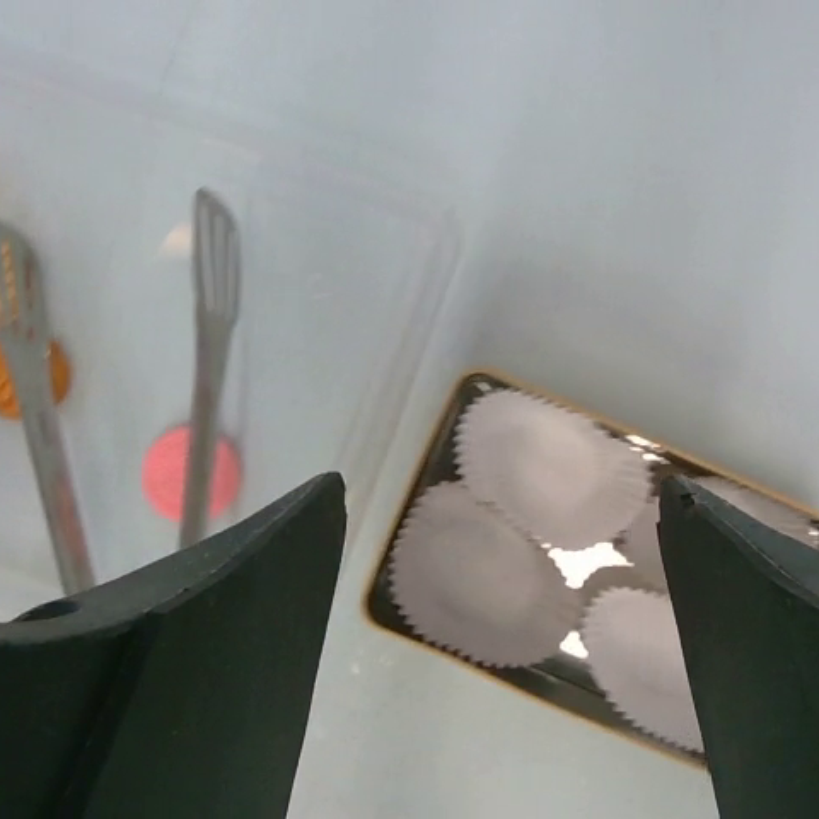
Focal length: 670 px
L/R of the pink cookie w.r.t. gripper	left
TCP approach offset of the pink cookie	97 mm
